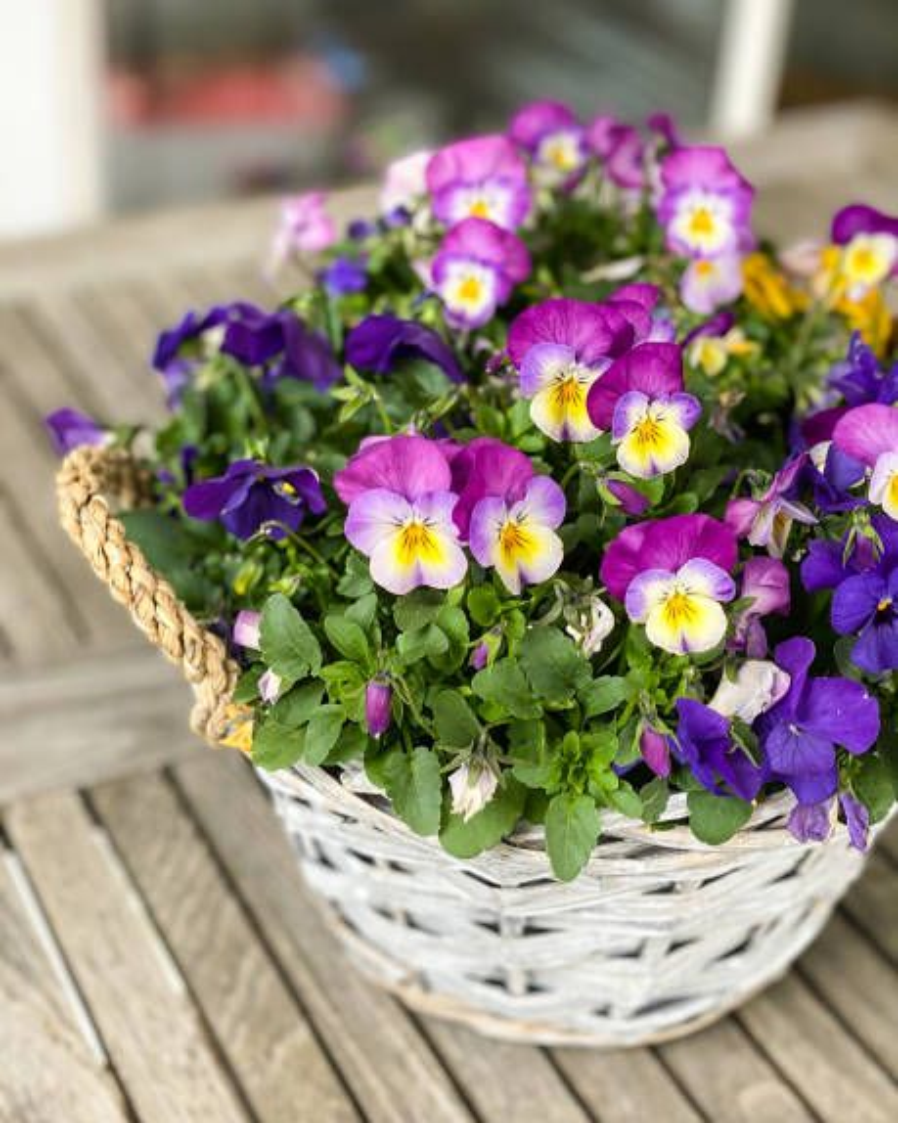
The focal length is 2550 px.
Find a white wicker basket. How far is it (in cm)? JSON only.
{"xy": [554, 932], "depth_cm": 89.5}
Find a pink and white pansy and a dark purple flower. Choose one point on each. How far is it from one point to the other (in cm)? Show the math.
Pink and white pansy: at (404, 513), depth ≈ 80.7 cm
Dark purple flower: at (814, 724), depth ≈ 80.9 cm
Gap in the image plane ≈ 14.7 cm
Depth gap = 80.9 - 80.7 = 0.2 cm
Straight-line distance = √(gap in the image plane² + depth gap²) = √(14.7² + 0.2²) = 14.7 cm
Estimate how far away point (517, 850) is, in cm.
84.5
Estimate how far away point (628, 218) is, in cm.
108.3
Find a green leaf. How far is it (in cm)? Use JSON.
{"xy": [288, 640], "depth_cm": 83.2}
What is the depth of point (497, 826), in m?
0.82
